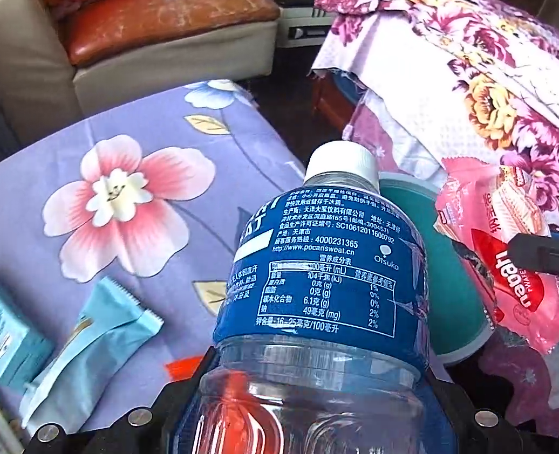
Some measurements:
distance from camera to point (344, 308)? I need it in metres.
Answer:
0.081m.
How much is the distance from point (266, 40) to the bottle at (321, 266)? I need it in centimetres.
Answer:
107.0cm.
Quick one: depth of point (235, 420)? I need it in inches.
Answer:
2.9in.
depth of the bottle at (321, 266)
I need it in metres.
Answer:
0.088m.
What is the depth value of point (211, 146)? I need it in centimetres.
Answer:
31.4cm.
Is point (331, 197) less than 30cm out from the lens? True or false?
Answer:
True.
